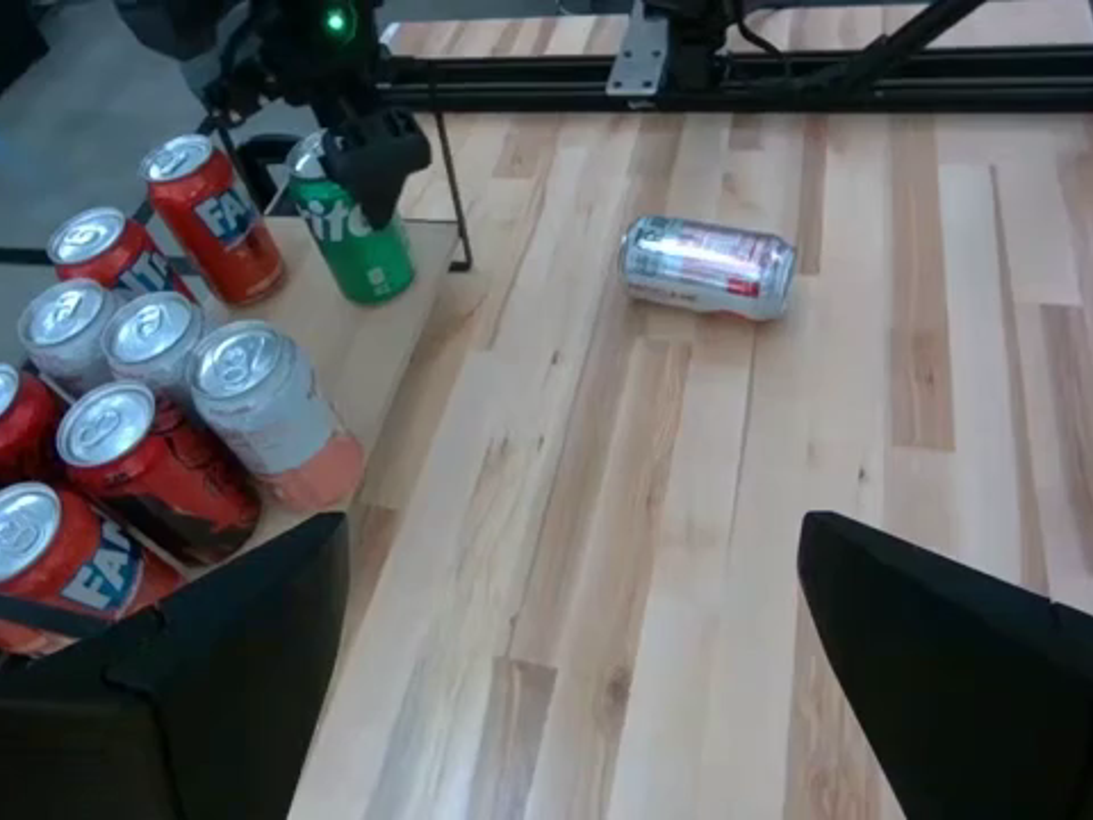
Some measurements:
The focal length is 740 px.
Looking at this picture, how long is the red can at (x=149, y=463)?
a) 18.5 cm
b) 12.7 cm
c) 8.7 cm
b) 12.7 cm
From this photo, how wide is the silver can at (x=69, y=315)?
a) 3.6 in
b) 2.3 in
b) 2.3 in
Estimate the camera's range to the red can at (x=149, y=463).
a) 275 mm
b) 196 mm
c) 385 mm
c) 385 mm
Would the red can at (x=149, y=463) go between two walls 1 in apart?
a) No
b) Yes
a) No
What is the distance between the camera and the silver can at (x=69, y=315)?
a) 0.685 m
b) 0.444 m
b) 0.444 m
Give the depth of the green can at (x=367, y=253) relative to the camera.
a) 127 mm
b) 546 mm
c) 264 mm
b) 546 mm
